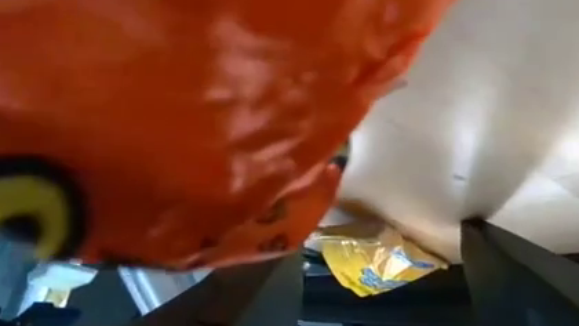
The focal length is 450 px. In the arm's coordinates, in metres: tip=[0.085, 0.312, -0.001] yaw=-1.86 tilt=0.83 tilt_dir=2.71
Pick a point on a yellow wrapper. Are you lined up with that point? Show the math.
Yellow wrapper: pixel (377, 263)
Where the gripper would land if lowered straight down: (396, 236)
Gap right in the picture ≈ -0.004 m
Gap up in the picture ≈ -0.008 m
Picture right, in the arm's axes = (cos(yaw), sin(yaw)) = (cos(-1.86), sin(-1.86)) = (-0.285, -0.958)
Picture up, in the arm's axes = (-sin(yaw), cos(yaw)) = (0.958, -0.285)
Move = gap right × picture right + gap up × picture up = -0.004 × (-0.285, -0.958) + (-0.008) × (0.958, -0.285) = (-0.007, 0.006) m
Target = tip + move = (0.085, 0.312) + (-0.007, 0.006) = (0.078, 0.318) m
Distance to move = √((-0.007)² + 0.006²) = 0.009 m
Lined up (within 0.02 m)? 0.009 < 0.02, so yes
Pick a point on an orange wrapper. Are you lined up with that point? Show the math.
Orange wrapper: pixel (178, 76)
Where the gripper would land if lowered straight down: (396, 236)
Gap right in the picture ≈ -0.025 m
Gap up in the picture ≈ 0.074 m
Picture right, in the arm's axes = (cos(yaw), sin(yaw)) = (cos(-1.86), sin(-1.86)) = (-0.285, -0.958)
Picture up, in the arm's axes = (-sin(yaw), cos(yaw)) = (0.958, -0.285)
Move = gap right × picture right + gap up × picture up = -0.025 × (-0.285, -0.958) + 0.074 × (0.958, -0.285) = (0.078, 0.003) m
Target = tip + move = (0.085, 0.312) + (0.078, 0.003) = (0.163, 0.315) m
Distance to move = √(0.078² + 0.003²) = 0.078 m
Lined up (within 0.02 m)? 0.078 ≥ 0.02, so no
